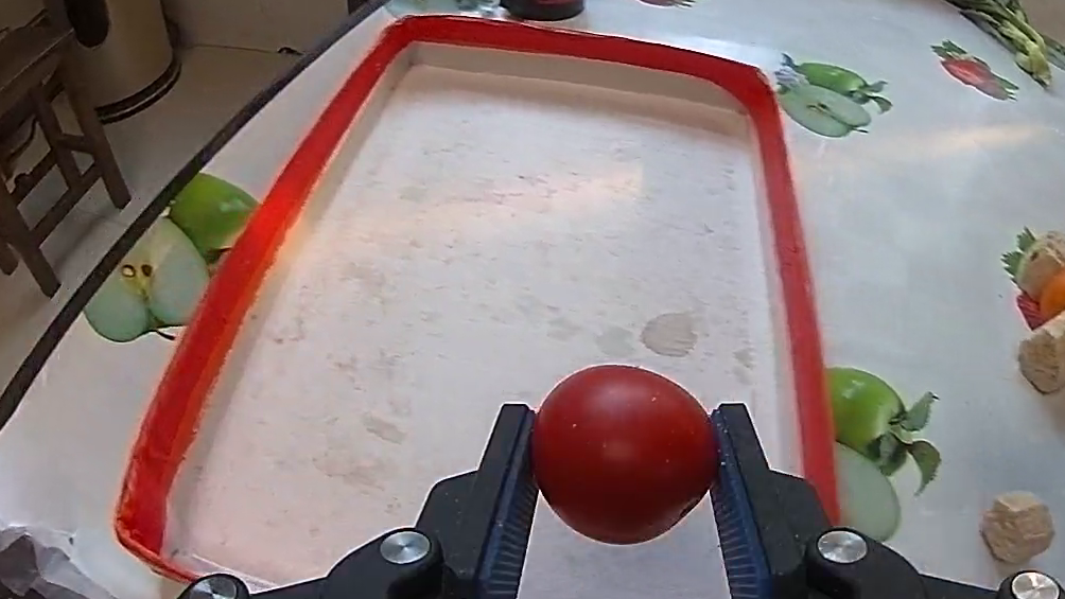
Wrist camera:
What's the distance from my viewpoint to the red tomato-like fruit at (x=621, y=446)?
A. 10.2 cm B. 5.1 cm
A.
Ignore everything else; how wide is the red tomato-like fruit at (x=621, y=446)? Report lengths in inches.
1.2 in
